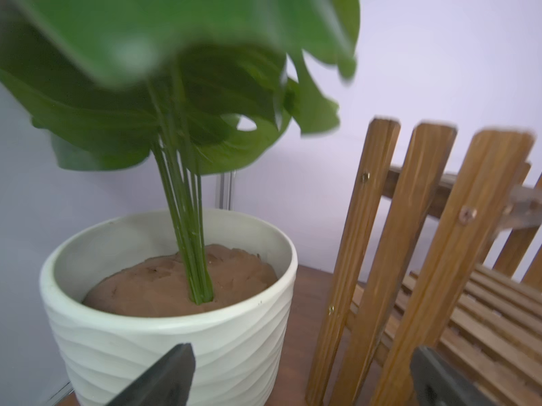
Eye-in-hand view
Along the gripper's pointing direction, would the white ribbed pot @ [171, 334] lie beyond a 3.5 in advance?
No

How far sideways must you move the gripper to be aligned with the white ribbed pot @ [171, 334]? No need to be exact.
3 in to the left

